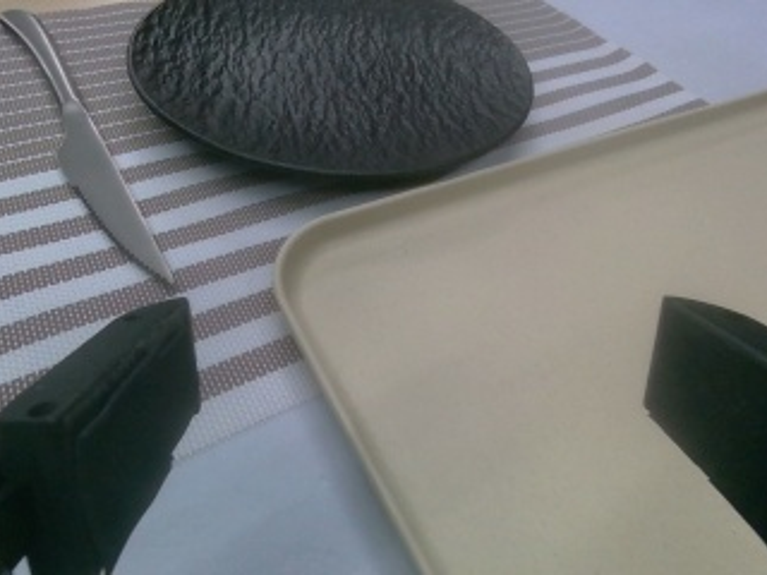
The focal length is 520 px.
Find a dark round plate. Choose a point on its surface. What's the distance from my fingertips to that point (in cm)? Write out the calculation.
Where the fingertips would meet: pixel (416, 322), depth: about 11.4 cm
Dark round plate: pixel (370, 89), depth: about 27.9 cm
Forward = object depth - fingertip depth = 27.9 - 11.4 = 16.5 cm
Right of the fingertips: about -1.0 cm
Down from the fingertips: about -11.4 cm
Distance = sqrt(forward^2 + right^2 + down^2) = sqrt(16.5^2 + (-1.0)^2 + (-11.4)^2) = 20.1 cm
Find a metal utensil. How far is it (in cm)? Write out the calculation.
Pixel: (87, 161)
Edge pixels: (60, 161), (101, 140)
Span in the image = sqrt((101 - 60)^2 + (161 - 140)^2) = 46 px
True span: about 1.9 cm
Distance from the camera = focal length * true span / span in the image = 520 * 1.9 / 46 = 21.5 cm
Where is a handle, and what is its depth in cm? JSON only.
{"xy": [44, 51], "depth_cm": 27.6}
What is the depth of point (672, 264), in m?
0.231
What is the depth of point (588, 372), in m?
0.191
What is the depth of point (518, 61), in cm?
29.1
